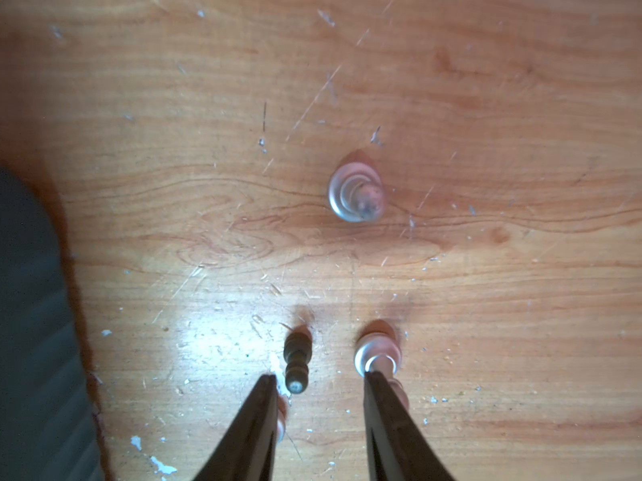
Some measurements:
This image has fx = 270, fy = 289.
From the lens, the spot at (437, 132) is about twelve centimetres away.
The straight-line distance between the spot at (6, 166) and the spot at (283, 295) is fourteen centimetres.
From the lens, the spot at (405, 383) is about sixteen centimetres away.
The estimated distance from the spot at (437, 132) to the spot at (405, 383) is thirteen centimetres.
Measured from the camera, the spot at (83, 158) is twelve centimetres away.
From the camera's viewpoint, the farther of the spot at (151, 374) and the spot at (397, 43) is the spot at (151, 374).
